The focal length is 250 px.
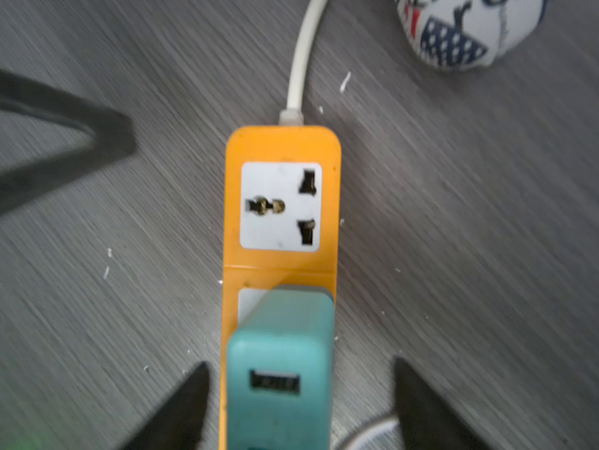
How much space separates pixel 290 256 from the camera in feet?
0.331

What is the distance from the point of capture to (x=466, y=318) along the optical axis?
0.124 meters

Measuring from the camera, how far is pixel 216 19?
14.0 cm

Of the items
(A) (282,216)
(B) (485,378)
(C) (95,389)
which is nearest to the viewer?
(A) (282,216)

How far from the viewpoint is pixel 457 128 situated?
0.406 ft

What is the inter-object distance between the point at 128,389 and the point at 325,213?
6.02 inches

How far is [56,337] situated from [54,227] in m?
0.062

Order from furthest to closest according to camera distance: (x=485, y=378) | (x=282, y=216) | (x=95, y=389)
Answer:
(x=95, y=389) → (x=485, y=378) → (x=282, y=216)

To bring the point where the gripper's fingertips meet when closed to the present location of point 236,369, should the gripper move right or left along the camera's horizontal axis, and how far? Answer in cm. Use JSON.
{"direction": "left", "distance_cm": 2.0}

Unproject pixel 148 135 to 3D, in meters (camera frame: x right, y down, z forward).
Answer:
(-0.085, -0.047, 0.146)

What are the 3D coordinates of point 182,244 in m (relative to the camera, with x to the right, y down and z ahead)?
(-0.066, 0.010, 0.145)

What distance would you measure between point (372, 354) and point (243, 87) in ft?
0.493

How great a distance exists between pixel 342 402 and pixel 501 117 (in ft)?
0.516

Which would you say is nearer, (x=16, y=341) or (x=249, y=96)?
(x=249, y=96)

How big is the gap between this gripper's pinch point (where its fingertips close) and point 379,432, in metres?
0.073

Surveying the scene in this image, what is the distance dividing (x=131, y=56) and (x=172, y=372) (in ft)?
0.553

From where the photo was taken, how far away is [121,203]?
14.9 cm

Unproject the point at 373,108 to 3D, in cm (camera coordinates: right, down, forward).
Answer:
(3.8, -5.6, 12.9)

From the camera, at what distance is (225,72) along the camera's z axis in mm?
140

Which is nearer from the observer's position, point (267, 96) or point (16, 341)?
point (267, 96)

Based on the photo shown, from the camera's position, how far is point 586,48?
0.379ft

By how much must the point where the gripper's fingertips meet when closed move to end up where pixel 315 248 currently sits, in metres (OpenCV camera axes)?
(0.003, -0.043, 0.005)

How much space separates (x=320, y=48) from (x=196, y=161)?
0.088m

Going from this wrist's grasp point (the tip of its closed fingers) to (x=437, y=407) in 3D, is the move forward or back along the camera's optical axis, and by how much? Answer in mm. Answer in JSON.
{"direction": "back", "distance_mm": 27}

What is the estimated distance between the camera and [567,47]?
0.383 ft

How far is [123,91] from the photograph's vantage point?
0.481 ft
